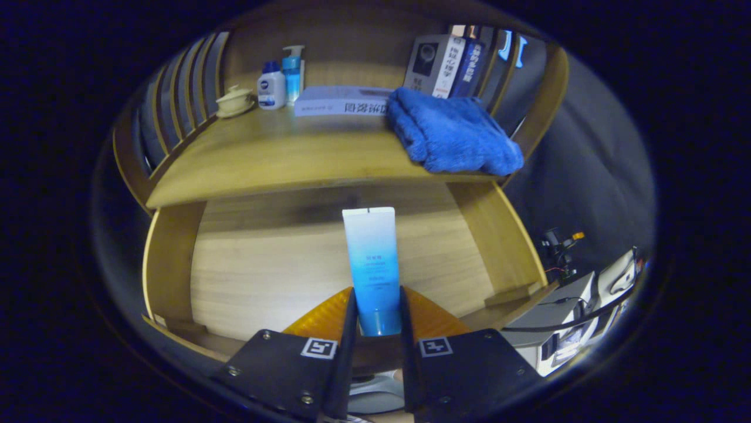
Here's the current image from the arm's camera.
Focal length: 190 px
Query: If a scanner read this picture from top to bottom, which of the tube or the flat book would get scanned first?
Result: The flat book
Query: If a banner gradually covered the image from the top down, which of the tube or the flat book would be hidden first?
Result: The flat book
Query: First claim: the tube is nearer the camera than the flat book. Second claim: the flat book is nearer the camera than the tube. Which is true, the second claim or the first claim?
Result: The first claim
